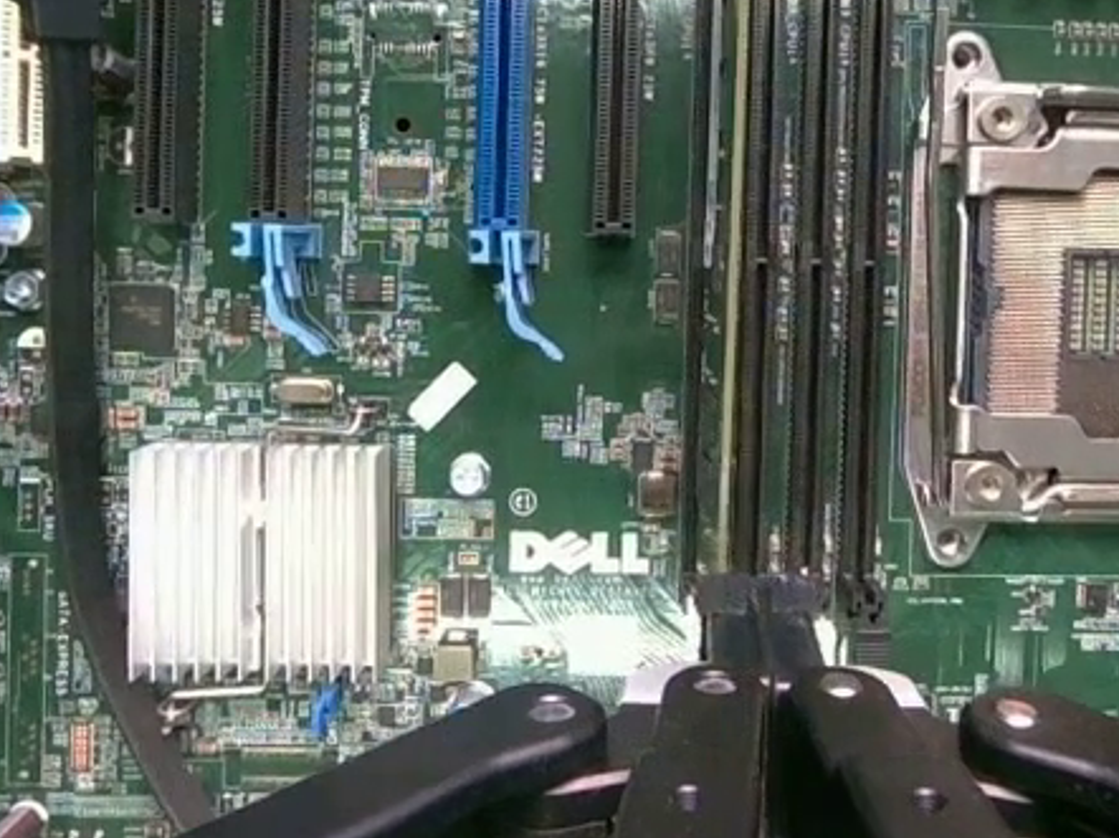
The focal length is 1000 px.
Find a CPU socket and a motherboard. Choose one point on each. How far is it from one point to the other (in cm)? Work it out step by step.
CPU socket: at (1100, 229), depth: about 19.2 cm
Motherboard: at (707, 115), depth: about 18.9 cm
Offset across the image: about 7.9 cm
Depth offset = 19.2 - 18.9 = 0.3 cm
Distance = sqrt(offset across the image^2 + depth offset^2) = sqrt(7.9^2 + 0.3^2) = 7.9 cm
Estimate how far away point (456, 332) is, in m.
0.19
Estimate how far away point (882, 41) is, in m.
0.19
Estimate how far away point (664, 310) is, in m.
0.19
